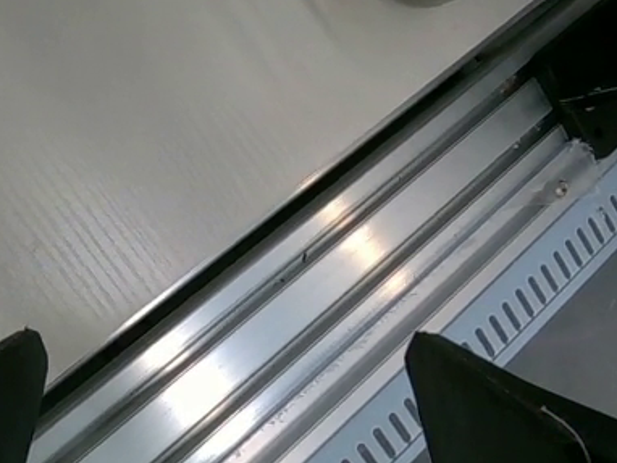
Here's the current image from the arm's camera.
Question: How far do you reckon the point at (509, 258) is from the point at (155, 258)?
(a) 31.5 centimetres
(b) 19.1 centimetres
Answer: (b)

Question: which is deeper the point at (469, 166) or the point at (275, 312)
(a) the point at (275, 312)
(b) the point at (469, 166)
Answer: (b)

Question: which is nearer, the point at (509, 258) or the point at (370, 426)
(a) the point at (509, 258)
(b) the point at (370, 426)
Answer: (b)

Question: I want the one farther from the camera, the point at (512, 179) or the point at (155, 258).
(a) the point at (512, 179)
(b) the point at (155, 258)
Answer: (a)

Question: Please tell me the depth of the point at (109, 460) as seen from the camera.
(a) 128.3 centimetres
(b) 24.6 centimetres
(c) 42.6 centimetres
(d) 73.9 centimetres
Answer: (b)

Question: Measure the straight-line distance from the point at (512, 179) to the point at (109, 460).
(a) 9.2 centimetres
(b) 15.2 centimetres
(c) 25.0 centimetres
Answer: (c)

